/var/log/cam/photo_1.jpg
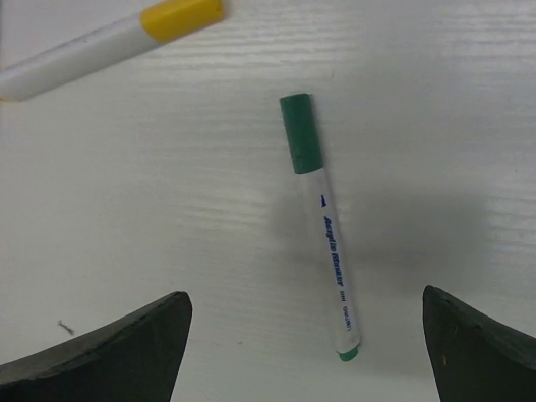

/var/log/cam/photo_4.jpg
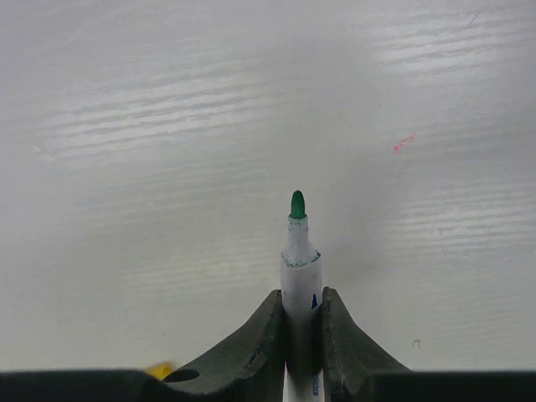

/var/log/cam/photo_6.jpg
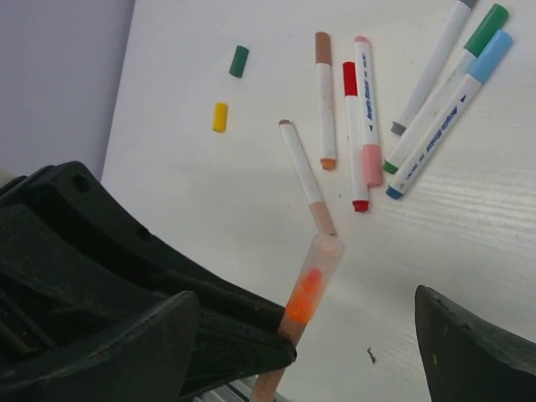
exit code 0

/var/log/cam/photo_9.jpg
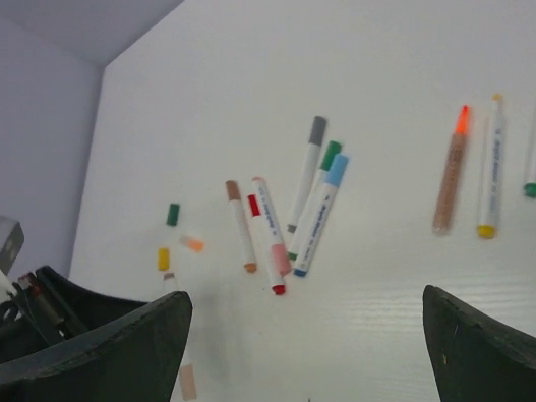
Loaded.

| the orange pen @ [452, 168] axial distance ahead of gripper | 0.163 m |
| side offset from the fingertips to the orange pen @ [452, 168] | 0.109 m right |
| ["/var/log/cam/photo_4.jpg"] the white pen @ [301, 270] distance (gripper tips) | 0.031 m |
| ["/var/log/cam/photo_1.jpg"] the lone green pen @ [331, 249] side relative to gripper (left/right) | right |
